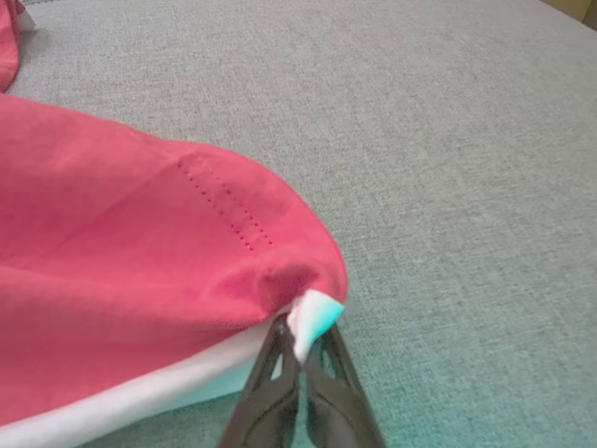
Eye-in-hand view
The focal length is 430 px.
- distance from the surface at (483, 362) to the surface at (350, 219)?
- 6.3 cm
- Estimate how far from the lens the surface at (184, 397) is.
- 10.6 cm
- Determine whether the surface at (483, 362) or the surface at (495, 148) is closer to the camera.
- the surface at (483, 362)
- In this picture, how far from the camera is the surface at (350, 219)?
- 15.1 cm
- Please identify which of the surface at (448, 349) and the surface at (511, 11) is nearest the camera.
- the surface at (448, 349)
